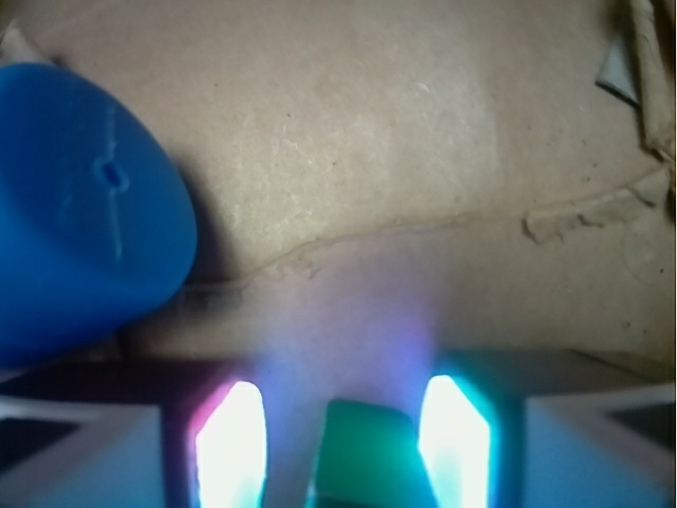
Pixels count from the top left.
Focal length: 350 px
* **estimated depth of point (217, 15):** 7.6 centimeters.
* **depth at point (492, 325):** 6.8 centimeters.
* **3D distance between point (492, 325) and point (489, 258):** 1.3 centimeters.
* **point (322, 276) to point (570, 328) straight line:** 5.0 centimeters.
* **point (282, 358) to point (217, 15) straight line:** 7.9 centimeters.
